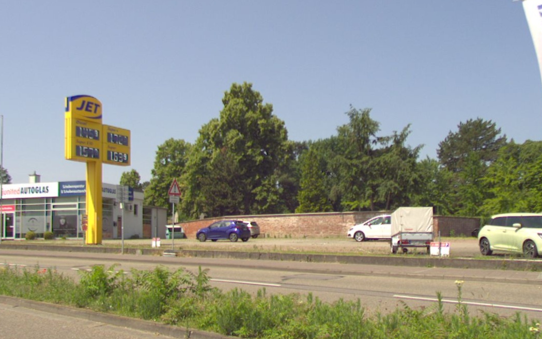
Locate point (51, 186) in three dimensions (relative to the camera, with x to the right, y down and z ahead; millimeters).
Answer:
(-17993, 1357, 42186)

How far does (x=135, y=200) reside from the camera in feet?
157

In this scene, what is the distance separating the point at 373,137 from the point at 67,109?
84.5ft

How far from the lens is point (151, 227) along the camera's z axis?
2475 inches

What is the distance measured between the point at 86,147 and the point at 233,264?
13.3 m

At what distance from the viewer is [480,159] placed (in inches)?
3169

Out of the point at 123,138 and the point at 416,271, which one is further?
the point at 123,138

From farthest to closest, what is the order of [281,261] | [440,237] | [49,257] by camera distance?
1. [49,257]
2. [281,261]
3. [440,237]

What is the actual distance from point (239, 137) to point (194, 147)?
17791mm

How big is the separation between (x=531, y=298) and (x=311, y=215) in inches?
1809

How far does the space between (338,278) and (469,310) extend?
616cm

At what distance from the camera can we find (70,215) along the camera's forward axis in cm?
4189

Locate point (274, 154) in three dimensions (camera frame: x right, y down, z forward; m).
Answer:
(0.39, -1.67, 63.02)

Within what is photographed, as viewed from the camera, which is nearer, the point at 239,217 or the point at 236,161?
the point at 239,217

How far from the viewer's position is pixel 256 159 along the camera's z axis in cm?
6175

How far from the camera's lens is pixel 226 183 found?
54.6 m

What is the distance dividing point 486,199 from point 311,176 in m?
29.4

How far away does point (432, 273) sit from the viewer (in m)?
14.7

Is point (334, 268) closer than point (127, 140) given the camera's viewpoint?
Yes

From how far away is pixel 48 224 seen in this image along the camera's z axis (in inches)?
1650

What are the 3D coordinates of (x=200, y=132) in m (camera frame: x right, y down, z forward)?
(-10.39, -5.20, 76.23)

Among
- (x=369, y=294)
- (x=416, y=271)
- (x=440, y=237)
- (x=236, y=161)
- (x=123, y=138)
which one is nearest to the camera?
(x=369, y=294)

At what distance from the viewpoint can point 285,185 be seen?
71.9m
